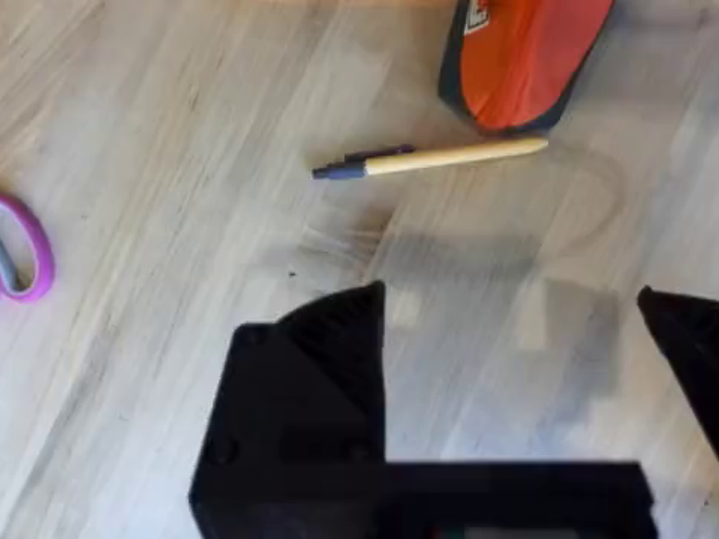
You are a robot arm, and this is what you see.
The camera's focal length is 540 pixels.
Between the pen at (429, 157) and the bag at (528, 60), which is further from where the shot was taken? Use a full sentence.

Checking the bag at (528, 60) against the pen at (429, 157), the farther from the camera turns out to be the pen.

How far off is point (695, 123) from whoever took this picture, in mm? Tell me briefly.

From the lens, point (695, 123) is about 331 mm away.

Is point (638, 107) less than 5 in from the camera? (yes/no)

No.

